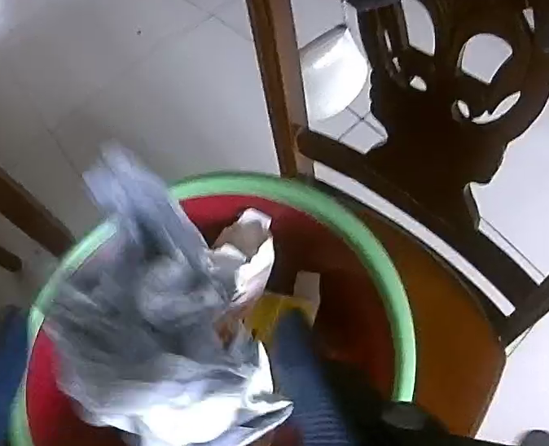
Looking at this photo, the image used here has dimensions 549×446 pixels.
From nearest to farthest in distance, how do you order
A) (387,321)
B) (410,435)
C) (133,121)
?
1. (410,435)
2. (387,321)
3. (133,121)

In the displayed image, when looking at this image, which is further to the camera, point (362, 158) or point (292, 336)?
point (362, 158)

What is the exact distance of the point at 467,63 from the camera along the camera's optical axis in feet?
1.159

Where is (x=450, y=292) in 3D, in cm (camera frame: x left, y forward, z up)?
(-19.9, 53.2, -7.7)

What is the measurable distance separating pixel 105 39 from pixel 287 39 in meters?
1.183

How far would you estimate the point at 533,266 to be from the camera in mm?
909

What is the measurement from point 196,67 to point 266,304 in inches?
42.26

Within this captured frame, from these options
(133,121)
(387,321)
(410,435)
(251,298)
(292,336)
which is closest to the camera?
(410,435)

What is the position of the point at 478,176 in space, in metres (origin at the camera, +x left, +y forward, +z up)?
(-0.174, 0.397, 0.036)

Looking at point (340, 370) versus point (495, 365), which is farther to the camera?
point (495, 365)

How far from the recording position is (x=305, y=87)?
1.697 feet

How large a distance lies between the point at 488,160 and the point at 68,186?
1.067m

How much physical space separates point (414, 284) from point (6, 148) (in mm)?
1223

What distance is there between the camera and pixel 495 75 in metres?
0.325

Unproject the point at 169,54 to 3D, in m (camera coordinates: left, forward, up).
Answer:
(0.285, 1.341, 0.480)

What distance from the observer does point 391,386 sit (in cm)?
26.0

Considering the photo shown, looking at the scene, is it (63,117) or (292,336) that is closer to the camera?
(292,336)

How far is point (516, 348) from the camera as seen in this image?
854mm

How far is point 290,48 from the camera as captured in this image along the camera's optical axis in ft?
1.530

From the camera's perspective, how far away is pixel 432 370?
0.499 metres

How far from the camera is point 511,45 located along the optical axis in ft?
0.970

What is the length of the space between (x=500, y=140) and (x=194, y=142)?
3.011ft

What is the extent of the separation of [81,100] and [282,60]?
1.042 meters
